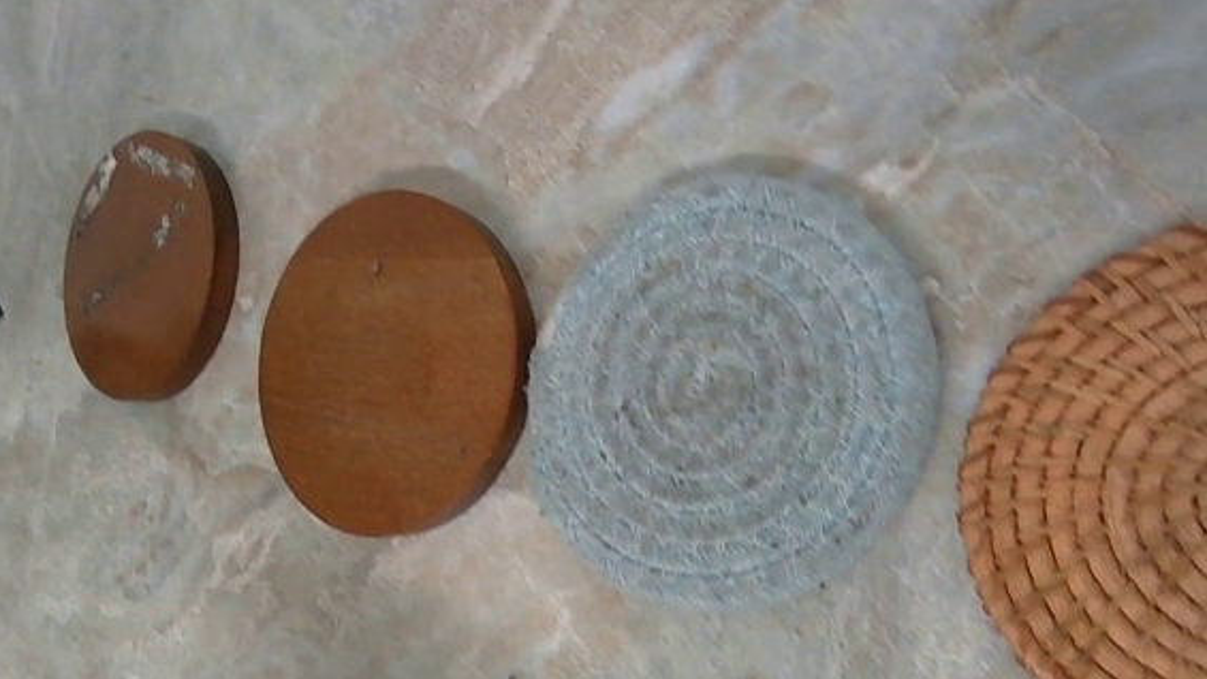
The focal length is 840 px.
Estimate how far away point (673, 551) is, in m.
0.210
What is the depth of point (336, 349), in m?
0.272
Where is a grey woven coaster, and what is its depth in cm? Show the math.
Pixel: (733, 385)
Opposite edges: (590, 558), (883, 230)
Size in the image = √((883 - 590)² + (558 - 230)²) = 440 px
Physical size ≈ 10.6 cm
Distance = focal length × physical size / size in the image = 840 × 10.6 / 440 = 20.2 cm
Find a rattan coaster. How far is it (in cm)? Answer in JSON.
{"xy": [1105, 490], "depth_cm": 16.1}
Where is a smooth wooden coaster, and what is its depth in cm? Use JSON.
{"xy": [394, 364], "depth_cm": 25.8}
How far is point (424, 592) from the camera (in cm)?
26.4
